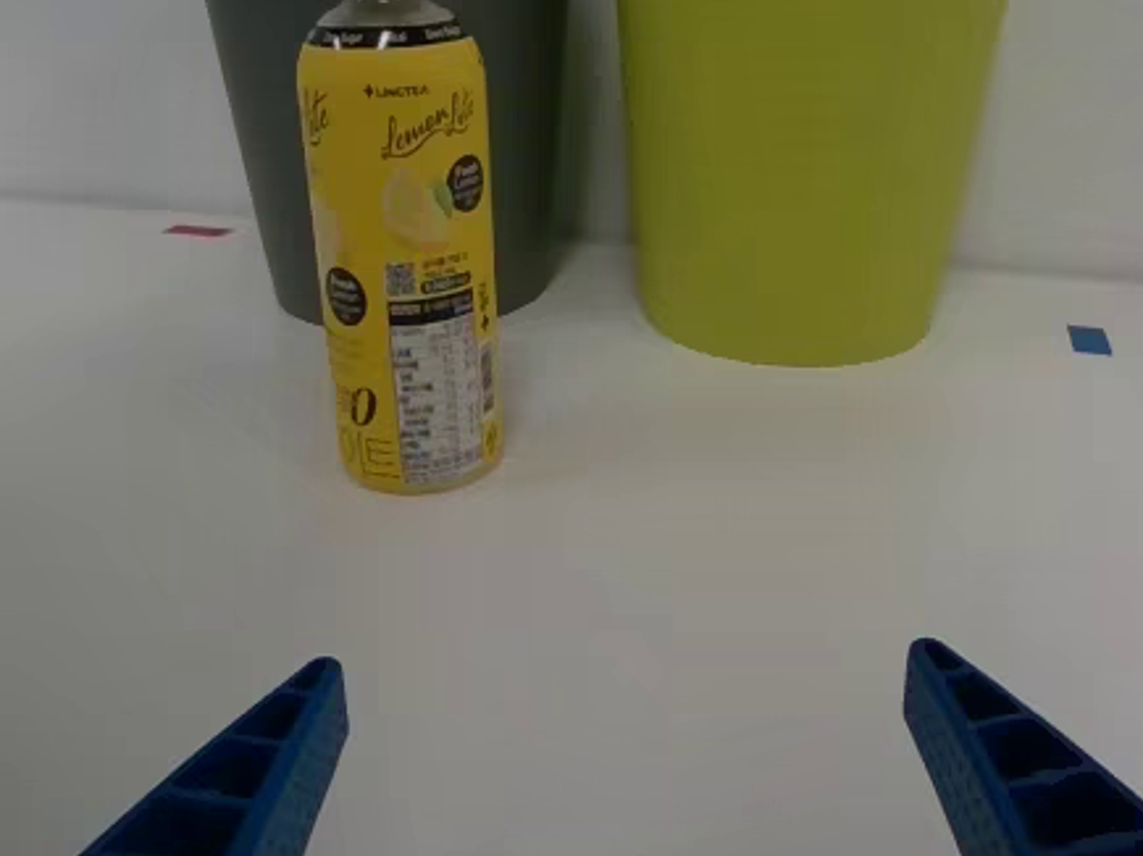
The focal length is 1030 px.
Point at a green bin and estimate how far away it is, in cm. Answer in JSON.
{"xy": [813, 90], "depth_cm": 43.8}
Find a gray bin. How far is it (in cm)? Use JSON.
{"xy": [511, 64], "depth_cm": 49.3}
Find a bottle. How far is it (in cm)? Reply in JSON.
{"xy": [400, 235], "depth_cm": 34.3}
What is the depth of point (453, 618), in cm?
32.4
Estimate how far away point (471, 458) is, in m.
0.392
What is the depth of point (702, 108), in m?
0.459
